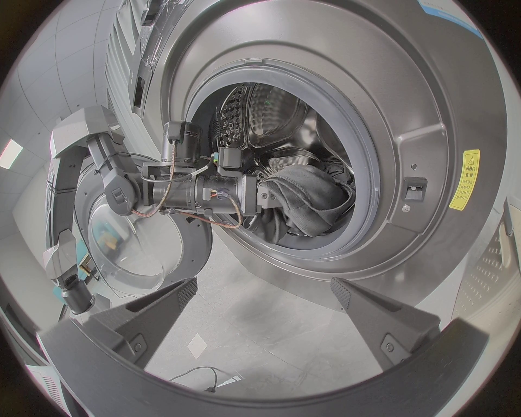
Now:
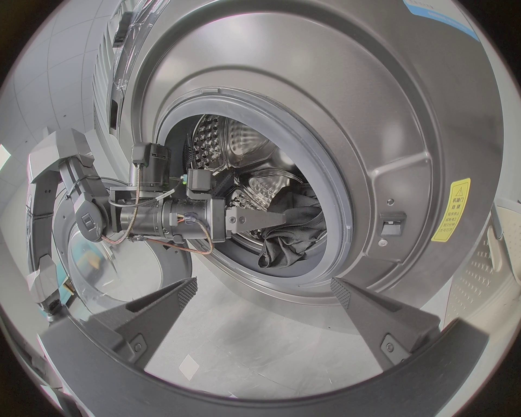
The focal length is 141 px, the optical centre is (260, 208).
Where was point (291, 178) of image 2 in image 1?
[311, 158]
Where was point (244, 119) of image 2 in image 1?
[286, 86]
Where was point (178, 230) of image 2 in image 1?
moved
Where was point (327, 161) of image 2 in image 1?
[359, 126]
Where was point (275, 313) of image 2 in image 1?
[289, 293]
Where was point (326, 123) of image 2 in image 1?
[359, 93]
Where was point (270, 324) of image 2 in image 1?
[283, 303]
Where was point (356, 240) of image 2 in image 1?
[382, 205]
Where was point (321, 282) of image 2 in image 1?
[343, 254]
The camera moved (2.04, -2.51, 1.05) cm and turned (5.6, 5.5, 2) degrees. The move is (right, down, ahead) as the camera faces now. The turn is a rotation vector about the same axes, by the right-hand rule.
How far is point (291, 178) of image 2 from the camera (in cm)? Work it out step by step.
In image 1: (311, 158)
Lens distortion: small
Corrected for the turn = (311, 158) rotated by (-5.6, -5.5, -2) degrees = (294, 173)
Parallax in y = 173 - 178 = -5 px, too small to triangulate
Depth ≈ 43.6 cm
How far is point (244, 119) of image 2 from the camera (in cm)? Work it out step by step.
In image 1: (286, 86)
Lens distortion: too large to triangulate
Depth ≈ 9.6 cm
